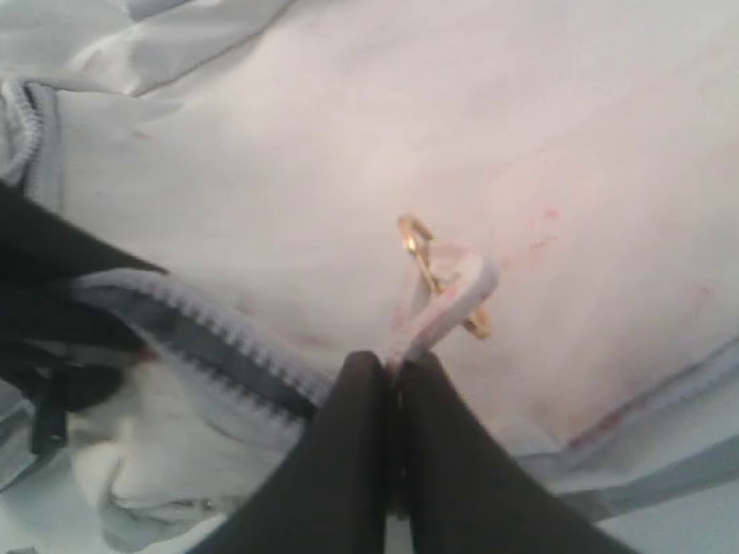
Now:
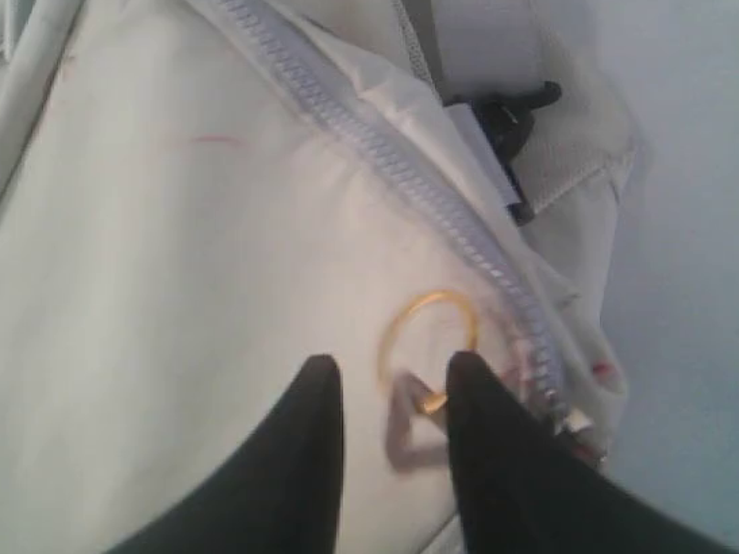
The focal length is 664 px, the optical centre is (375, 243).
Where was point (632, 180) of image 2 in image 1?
out of view
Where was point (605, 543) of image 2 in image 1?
on the gripper
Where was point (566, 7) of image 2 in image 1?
out of view
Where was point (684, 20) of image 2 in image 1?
out of view
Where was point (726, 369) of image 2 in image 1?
out of view
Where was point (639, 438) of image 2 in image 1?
out of view
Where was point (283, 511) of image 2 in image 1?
on the gripper
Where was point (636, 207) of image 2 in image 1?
out of view
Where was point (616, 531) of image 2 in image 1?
on the gripper
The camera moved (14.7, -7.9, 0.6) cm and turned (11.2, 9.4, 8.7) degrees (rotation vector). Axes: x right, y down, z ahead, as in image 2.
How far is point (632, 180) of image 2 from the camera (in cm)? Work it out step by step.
Same point in image 1: out of view, so can't triangulate
Depth ≈ 27.3 cm
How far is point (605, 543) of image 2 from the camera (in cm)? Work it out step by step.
Same point in image 1: it moves with the camera, so can't triangulate
Depth ≈ 6.3 cm
